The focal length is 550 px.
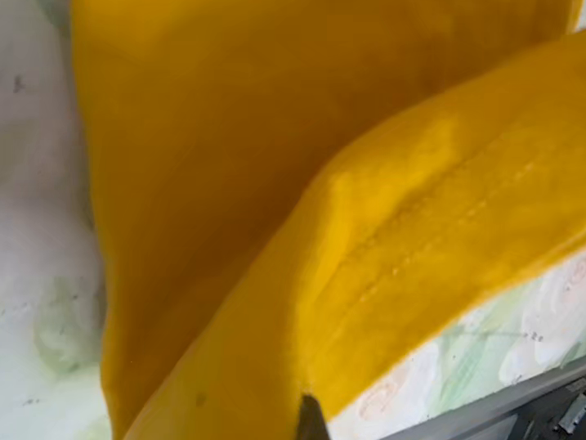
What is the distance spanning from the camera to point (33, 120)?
106mm

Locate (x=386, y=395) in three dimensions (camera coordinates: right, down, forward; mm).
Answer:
(42, 72, 268)

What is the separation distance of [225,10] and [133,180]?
39 millimetres

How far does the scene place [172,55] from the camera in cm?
11.0

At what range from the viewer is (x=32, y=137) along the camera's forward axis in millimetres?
107

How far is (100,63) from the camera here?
0.339 ft

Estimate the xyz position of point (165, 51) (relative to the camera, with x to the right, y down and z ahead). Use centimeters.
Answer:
(-2.6, -3.3, 10.9)

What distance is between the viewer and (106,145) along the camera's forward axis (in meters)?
0.112

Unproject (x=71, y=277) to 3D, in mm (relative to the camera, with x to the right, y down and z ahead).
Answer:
(-51, 11, 129)

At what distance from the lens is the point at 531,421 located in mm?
437

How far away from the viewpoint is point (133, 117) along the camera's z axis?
0.112 metres

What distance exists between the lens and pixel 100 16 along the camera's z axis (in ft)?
0.325

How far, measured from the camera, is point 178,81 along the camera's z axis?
0.113 meters
